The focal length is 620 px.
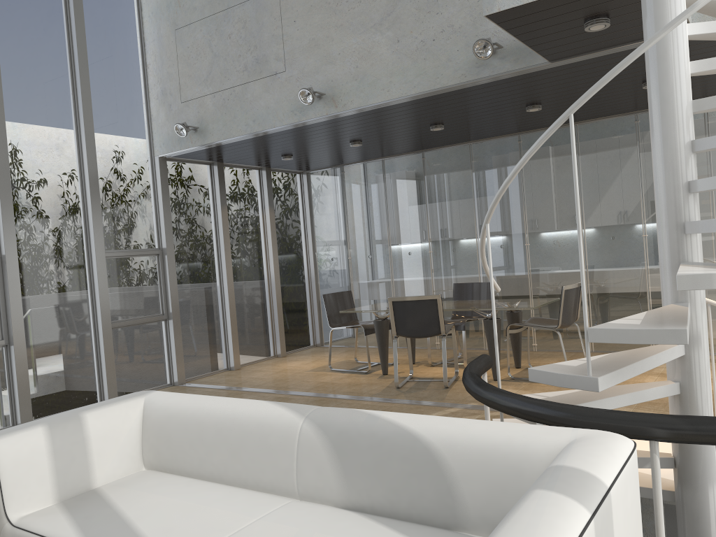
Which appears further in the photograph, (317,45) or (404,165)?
(404,165)

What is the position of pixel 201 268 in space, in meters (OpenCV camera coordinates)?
(-1.97, 0.00, 7.80)

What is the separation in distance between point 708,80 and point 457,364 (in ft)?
11.8

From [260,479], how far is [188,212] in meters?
5.50

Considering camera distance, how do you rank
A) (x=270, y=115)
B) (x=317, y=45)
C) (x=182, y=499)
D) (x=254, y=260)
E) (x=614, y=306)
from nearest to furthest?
(x=182, y=499)
(x=317, y=45)
(x=270, y=115)
(x=614, y=306)
(x=254, y=260)

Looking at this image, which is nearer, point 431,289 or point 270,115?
point 270,115

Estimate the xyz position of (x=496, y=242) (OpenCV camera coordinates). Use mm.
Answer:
(1761, -333, 7868)

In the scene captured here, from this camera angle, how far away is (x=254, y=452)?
8.92ft

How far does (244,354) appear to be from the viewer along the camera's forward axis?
834 cm

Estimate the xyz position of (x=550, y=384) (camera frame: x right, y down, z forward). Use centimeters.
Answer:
(83, 50, 267)

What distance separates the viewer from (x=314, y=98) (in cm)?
567

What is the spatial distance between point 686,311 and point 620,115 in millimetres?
4837

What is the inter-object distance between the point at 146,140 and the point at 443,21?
12.6 feet

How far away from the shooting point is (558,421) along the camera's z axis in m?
2.48

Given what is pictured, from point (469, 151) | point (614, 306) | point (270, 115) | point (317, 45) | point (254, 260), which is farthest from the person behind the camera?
point (254, 260)

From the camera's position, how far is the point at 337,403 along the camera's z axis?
5.77 m

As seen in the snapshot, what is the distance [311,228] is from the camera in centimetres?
951

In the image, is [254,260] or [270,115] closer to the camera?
[270,115]

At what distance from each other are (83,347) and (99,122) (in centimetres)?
242

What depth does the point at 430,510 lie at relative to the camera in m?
2.23

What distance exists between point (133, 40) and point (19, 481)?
5821 millimetres

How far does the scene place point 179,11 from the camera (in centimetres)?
686

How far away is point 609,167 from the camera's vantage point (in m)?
7.06
